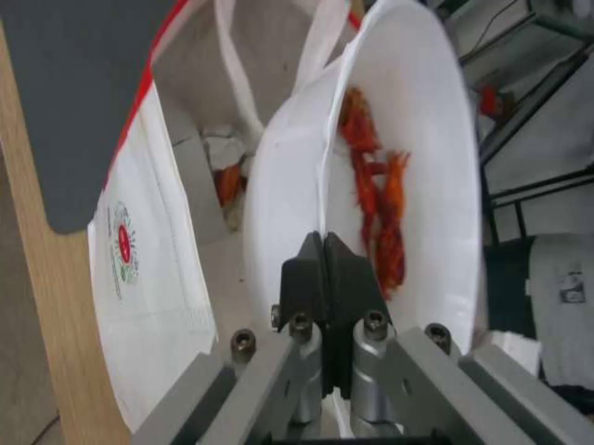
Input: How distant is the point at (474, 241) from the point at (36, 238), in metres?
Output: 0.46 m
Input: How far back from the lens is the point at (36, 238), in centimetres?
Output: 34 cm
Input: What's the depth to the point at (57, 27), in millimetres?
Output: 372 mm
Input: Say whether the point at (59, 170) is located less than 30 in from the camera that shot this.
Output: yep
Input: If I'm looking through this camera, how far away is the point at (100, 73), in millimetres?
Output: 392 mm
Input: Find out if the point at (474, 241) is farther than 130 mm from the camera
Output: yep
